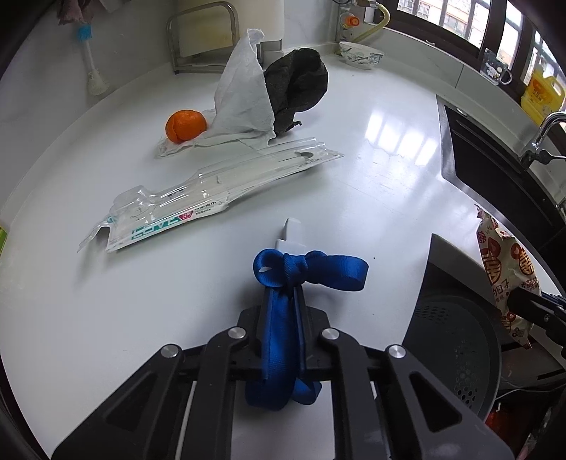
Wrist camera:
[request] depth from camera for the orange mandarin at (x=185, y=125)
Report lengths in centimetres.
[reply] ~18.4 centimetres.
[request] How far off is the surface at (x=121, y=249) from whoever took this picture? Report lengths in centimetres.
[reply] ~14.1 centimetres.
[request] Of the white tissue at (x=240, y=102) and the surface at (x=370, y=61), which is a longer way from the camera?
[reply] The surface at (x=370, y=61).
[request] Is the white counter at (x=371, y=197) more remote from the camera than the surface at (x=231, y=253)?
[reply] Yes.
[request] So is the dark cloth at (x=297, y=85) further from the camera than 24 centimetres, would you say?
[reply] No.
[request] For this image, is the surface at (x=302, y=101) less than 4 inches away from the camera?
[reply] No.
